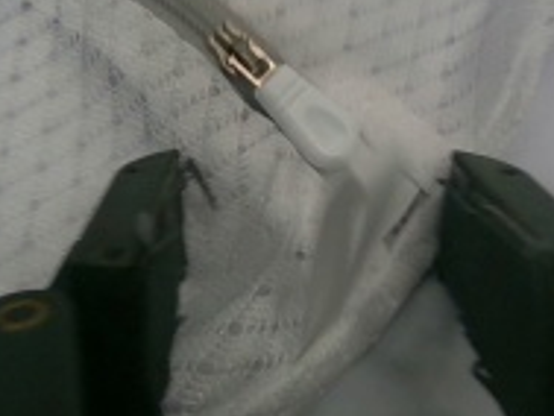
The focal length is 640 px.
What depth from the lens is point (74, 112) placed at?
0.362 feet

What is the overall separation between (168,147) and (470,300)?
5.4 centimetres

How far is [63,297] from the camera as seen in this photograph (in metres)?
0.070

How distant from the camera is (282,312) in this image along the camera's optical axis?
0.315 feet

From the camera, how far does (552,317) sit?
0.233 ft

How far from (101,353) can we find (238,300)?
0.027 m

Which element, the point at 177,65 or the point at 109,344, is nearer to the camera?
the point at 109,344

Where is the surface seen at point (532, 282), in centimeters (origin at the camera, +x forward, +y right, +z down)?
(7.3, 2.9, 0.8)

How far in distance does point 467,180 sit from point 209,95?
43 millimetres

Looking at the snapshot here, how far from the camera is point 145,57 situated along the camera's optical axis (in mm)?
108

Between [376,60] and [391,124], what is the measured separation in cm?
1.6

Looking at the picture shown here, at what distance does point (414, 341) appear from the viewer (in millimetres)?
102

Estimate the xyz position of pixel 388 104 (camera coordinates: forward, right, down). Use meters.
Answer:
(0.107, 0.019, -0.018)

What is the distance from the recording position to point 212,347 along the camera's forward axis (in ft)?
0.313

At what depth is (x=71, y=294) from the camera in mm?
72

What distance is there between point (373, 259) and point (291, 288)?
0.014 m

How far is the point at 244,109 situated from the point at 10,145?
0.041 meters

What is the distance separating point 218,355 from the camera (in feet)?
0.313

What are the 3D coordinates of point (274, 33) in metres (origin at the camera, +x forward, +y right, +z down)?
(0.114, -0.001, -0.032)

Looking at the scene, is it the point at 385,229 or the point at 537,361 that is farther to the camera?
the point at 385,229
